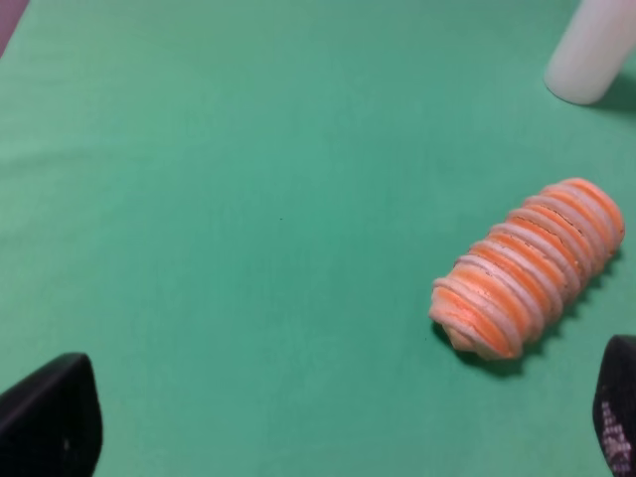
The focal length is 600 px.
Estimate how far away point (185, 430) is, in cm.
32.7
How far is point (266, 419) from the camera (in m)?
0.33
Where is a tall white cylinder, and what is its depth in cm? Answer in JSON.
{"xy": [594, 47], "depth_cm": 42.9}
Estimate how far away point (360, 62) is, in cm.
47.8
